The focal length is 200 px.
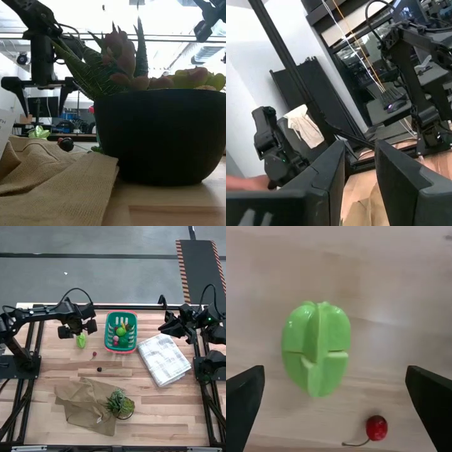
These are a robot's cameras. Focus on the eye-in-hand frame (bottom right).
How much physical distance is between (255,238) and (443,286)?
15.6cm

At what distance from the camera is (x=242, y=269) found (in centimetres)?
15.0

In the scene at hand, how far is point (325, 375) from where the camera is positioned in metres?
0.146

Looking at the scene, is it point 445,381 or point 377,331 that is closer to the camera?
point 445,381

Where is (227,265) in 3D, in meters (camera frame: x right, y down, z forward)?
(-0.085, -0.056, 0.148)

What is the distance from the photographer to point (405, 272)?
17.0 centimetres

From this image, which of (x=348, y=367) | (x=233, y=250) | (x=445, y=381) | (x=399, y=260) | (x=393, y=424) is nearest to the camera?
(x=445, y=381)

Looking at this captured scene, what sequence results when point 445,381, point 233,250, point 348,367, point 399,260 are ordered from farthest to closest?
point 348,367 → point 399,260 → point 233,250 → point 445,381

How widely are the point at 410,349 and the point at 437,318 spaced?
3.5 centimetres

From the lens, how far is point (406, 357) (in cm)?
19.3

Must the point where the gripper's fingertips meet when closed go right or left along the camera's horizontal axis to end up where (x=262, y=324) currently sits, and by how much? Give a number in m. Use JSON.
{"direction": "left", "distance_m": 0.064}

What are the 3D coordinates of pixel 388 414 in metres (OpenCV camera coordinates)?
(0.050, 0.077, 0.211)

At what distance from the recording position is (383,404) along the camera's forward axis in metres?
0.205

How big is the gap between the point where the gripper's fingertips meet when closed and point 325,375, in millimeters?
38

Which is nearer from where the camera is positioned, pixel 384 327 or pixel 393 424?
pixel 384 327

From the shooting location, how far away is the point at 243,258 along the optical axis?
0.148m

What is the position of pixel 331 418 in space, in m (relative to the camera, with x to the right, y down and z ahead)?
(-0.008, 0.079, 0.202)

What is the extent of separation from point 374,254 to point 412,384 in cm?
10.6

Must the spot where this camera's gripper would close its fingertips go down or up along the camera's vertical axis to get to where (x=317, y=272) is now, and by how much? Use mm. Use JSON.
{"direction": "up", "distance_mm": 72}

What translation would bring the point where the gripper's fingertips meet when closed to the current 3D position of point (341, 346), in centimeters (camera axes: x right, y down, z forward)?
(0.1, -1.5, 3.2)

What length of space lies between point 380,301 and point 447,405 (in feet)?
0.358

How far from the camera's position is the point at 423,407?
96mm

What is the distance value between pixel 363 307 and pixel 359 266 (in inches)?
1.27

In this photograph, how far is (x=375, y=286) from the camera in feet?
0.557

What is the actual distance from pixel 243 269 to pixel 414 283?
5.43 inches

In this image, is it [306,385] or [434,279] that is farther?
[434,279]

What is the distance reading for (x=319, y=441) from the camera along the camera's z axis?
0.682 ft
